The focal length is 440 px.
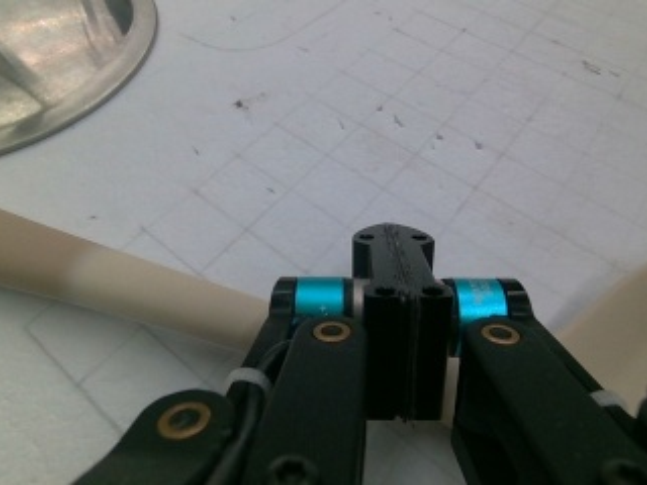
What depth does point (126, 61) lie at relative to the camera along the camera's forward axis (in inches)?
6.98

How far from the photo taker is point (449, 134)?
6.19 inches

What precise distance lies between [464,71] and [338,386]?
159mm

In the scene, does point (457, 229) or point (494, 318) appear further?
point (457, 229)

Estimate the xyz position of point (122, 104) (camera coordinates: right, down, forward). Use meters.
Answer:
(-0.075, -0.052, 0.167)

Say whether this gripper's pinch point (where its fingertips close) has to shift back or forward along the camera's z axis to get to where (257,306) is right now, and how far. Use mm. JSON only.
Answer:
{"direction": "back", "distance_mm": 18}

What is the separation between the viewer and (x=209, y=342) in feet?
0.366

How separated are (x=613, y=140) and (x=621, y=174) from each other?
17 mm

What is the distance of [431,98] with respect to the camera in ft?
0.553

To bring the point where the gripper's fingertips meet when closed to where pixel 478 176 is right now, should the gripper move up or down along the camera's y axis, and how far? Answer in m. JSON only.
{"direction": "up", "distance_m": 0.030}

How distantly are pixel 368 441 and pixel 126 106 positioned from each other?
14.4 cm

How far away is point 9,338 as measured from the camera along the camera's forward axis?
117 mm

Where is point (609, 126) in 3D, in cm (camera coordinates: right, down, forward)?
(10.8, -4.4, 16.0)

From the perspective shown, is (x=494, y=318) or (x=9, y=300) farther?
(x=9, y=300)

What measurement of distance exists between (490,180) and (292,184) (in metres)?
0.066

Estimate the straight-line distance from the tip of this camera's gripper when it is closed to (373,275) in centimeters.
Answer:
3.1

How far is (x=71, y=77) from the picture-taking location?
6.70 inches

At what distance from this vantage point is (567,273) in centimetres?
12.5

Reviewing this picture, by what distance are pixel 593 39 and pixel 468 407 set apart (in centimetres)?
19.6

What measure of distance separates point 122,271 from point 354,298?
60 millimetres

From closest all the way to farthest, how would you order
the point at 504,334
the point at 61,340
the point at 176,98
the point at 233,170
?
the point at 504,334 < the point at 61,340 < the point at 233,170 < the point at 176,98

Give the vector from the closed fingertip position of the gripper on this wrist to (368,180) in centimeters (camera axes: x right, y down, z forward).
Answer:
(0.0, -2.8, 3.3)

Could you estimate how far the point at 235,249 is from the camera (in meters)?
0.131

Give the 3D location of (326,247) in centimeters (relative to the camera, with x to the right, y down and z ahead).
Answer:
(0.1, 0.2, 13.1)

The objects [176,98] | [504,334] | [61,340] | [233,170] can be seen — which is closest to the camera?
[504,334]

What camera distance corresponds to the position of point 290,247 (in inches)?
5.17

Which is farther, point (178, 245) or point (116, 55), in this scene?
point (116, 55)
